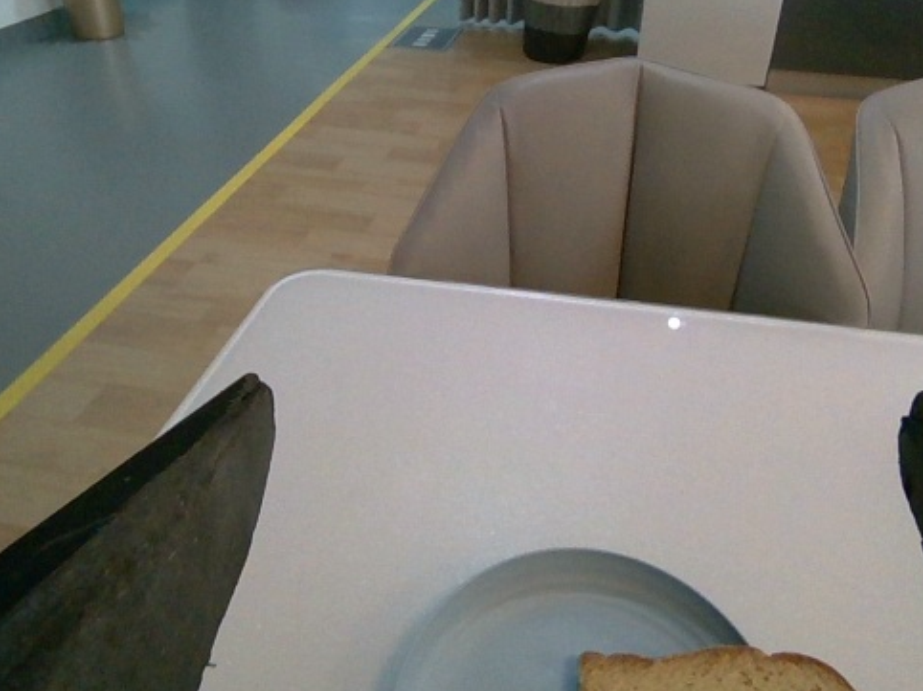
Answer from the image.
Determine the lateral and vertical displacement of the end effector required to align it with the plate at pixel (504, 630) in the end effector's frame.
1.4 centimeters to the left / 33.7 centimeters down
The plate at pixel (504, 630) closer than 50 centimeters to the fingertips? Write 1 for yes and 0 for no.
1
